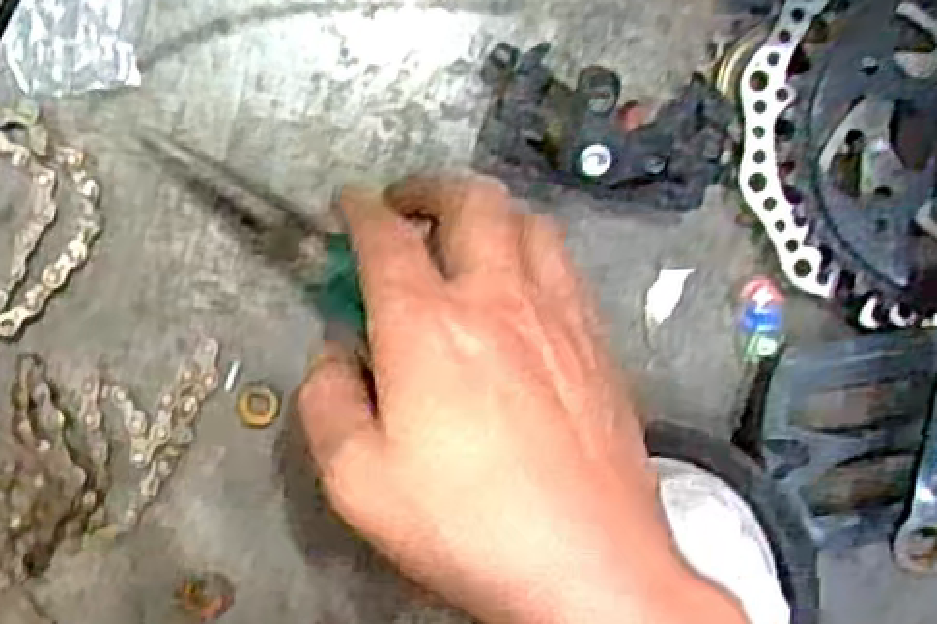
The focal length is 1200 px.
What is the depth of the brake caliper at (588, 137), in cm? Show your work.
Opposite edges: (488, 110), (730, 145)
Physical size ≈ 9.0 cm
Size in the image = √((730 - 488)² + (145 - 110)²) = 245 px
Depth = focal length · physical size / size in the image = 1200 · 9.0 / 245 = 44.1 cm
